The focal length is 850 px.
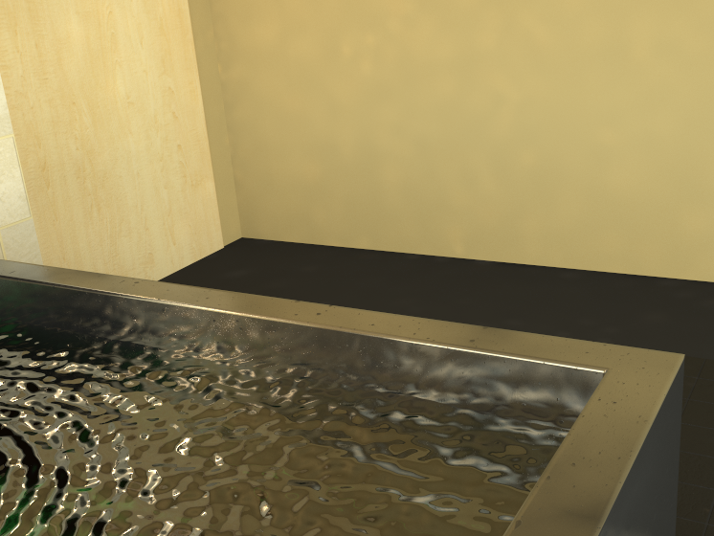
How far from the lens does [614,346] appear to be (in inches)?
54.4

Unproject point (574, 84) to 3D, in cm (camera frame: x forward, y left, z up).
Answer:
(359, -90, 76)

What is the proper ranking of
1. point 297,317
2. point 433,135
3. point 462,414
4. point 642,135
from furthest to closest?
point 433,135 > point 642,135 > point 297,317 > point 462,414

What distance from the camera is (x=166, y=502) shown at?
126 cm

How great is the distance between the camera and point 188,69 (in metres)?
4.25

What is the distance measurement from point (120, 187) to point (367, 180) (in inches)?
47.3

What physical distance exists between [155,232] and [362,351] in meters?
2.82

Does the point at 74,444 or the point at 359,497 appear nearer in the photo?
the point at 359,497

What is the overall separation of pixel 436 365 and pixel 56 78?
2.70 meters

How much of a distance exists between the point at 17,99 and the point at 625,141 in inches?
98.0

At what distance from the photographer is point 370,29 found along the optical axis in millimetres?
3961

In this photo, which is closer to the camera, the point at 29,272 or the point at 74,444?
the point at 74,444

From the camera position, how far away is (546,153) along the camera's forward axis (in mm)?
3742

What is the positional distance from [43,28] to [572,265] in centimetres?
249

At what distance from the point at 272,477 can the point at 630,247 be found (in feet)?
9.04

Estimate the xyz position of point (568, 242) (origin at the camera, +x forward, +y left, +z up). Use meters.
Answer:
(3.83, -0.94, 0.11)

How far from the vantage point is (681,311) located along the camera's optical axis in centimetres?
332

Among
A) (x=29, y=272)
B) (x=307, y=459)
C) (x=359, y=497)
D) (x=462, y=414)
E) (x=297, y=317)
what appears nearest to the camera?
(x=359, y=497)

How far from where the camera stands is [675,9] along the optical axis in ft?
10.9

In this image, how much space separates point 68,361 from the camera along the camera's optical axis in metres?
1.78

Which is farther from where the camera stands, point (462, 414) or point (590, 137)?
point (590, 137)

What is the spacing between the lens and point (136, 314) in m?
1.81

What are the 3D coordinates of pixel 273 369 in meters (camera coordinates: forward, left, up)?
(1.66, 0.17, -0.20)
